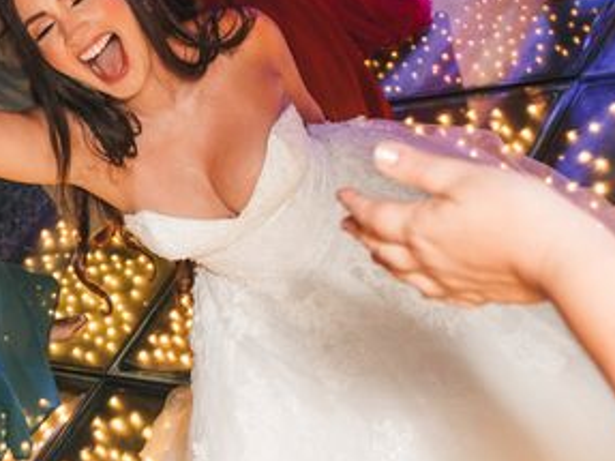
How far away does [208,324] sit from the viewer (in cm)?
191

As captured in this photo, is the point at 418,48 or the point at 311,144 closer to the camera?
the point at 311,144

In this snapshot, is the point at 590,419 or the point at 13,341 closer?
the point at 590,419

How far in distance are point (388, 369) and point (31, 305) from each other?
1.62 m

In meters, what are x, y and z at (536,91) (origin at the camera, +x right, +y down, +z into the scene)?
(0.75, -0.47, 3.12)

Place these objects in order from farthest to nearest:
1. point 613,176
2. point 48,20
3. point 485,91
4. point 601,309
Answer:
point 485,91 → point 613,176 → point 48,20 → point 601,309

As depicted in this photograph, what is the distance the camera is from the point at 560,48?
3.22m

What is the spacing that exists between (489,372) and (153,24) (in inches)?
36.5

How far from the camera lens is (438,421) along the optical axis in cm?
178

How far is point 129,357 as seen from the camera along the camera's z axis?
303 cm

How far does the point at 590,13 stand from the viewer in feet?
10.7

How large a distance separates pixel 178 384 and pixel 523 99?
146cm

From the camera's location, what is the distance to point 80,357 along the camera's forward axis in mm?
3134

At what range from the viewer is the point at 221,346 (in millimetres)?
1880

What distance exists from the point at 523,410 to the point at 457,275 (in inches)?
39.9

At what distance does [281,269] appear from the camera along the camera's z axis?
71.8 inches

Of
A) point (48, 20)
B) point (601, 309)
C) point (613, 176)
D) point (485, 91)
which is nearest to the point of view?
point (601, 309)

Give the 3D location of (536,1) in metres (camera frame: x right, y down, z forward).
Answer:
(0.84, -0.85, 3.47)

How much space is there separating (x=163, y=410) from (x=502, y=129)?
4.65 ft

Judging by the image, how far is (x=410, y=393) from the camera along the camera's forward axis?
179 centimetres

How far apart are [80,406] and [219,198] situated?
141 cm

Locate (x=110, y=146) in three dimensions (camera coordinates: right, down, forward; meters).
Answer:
(-0.40, -0.17, 1.81)

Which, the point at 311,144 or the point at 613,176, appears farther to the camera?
the point at 613,176
